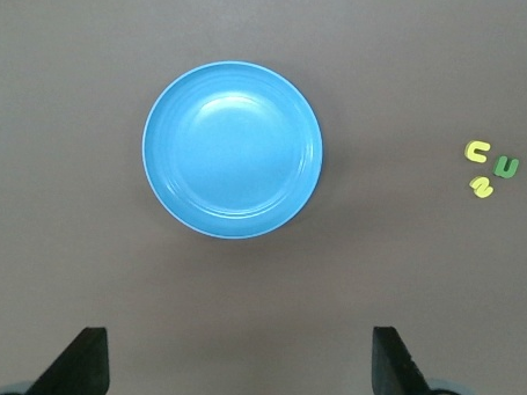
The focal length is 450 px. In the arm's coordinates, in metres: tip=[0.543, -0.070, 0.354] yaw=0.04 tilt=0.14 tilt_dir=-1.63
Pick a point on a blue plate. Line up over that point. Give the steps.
Blue plate: pixel (234, 145)
Spot straight below the gripper: (265, 150)
Offset right in the picture ≈ -0.035 m
Offset up in the picture ≈ 0.007 m
Picture right, in the arm's axes = (cos(yaw), sin(yaw)) = (cos(0.04), sin(0.04)) = (0.999, 0.040)
Picture up, in the arm's axes = (-sin(yaw), cos(yaw)) = (-0.040, 0.999)
Move = offset right × picture right + offset up × picture up = -0.035 × (0.999, 0.040) + 0.007 × (-0.040, 0.999) = (-0.035, 0.006) m
Target = tip + move = (0.543, -0.070) + (-0.035, 0.006) = (0.508, -0.064) m
Distance to move = √((-0.035)² + 0.006²) = 0.036 m
Lined up before moving (within 0.02 m)? 0.036 ≥ 0.02, so no
